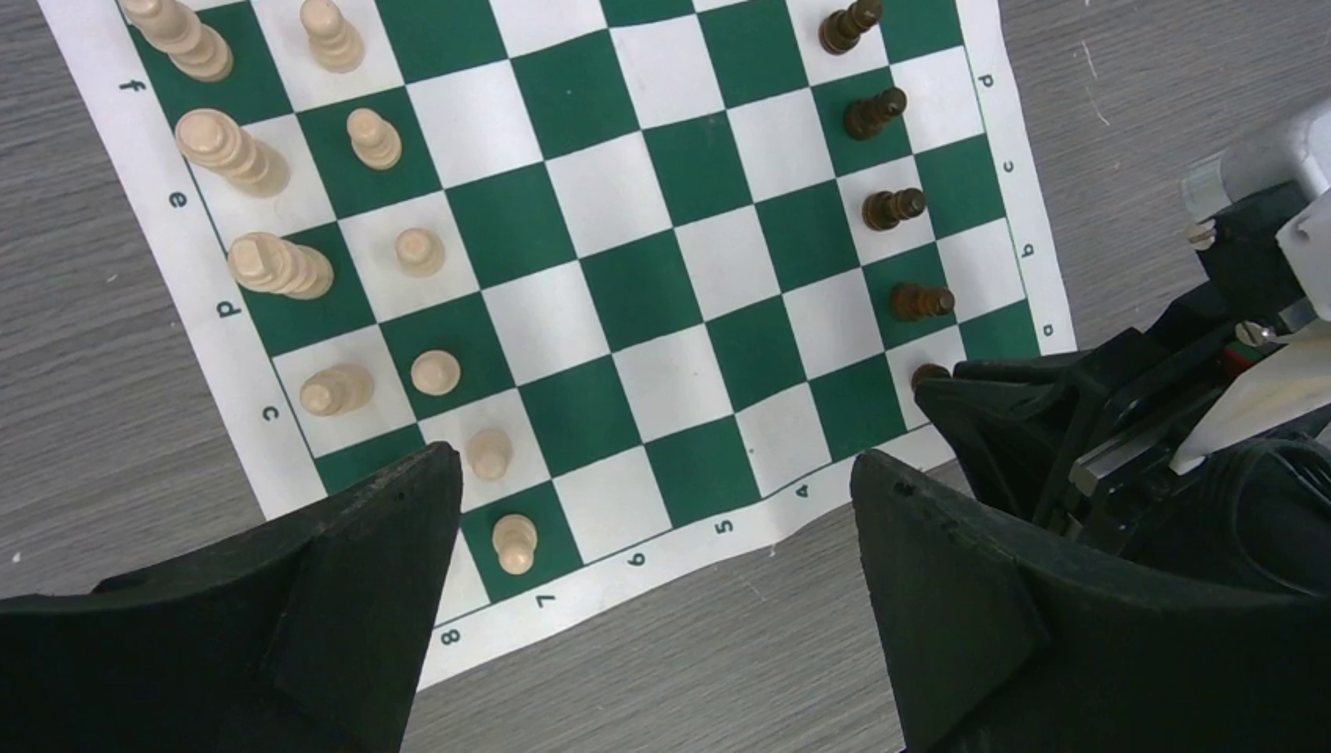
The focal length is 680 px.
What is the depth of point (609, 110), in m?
0.248
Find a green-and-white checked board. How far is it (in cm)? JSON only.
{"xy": [634, 176], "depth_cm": 25.3}
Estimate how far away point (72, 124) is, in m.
0.210
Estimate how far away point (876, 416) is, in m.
0.286
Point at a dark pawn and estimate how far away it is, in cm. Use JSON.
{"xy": [875, 110], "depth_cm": 25.6}
